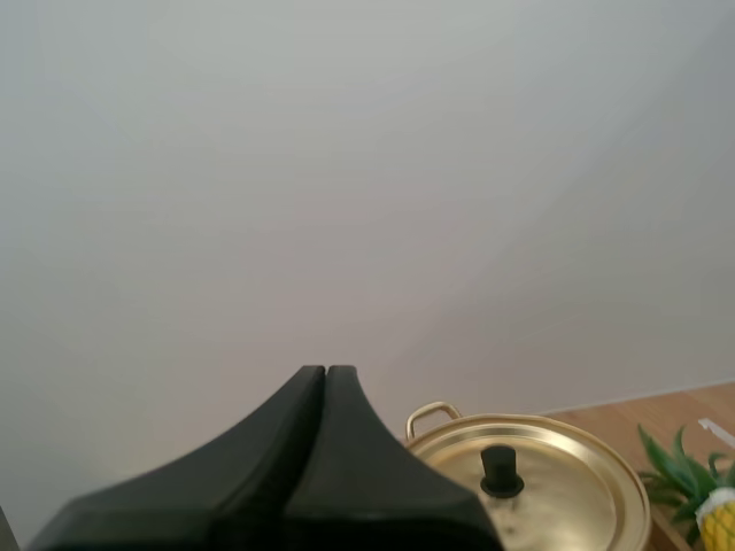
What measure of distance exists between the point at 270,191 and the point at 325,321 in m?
0.149

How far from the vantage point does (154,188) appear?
45.0 centimetres

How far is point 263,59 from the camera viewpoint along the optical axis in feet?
1.386

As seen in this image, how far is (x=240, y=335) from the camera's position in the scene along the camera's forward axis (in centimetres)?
48.6

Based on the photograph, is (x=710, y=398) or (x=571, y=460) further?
(x=710, y=398)

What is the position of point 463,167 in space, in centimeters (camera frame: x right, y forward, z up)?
(8.8, 44.9, 10.8)

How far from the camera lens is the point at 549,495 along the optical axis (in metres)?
0.283

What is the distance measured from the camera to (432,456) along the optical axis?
13.78 inches

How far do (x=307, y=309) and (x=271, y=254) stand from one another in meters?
0.070

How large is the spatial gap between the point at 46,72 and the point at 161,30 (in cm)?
11.9

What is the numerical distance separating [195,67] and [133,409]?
37.5cm

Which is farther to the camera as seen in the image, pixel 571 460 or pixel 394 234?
pixel 394 234

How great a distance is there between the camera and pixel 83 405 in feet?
1.642

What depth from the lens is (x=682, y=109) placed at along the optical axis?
43.9 cm

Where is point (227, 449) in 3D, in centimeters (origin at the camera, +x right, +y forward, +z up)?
(-2.4, 7.3, -2.9)

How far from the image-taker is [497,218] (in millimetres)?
461

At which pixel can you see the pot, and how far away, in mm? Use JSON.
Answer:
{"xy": [552, 488], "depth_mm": 289}

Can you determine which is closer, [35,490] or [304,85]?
[304,85]
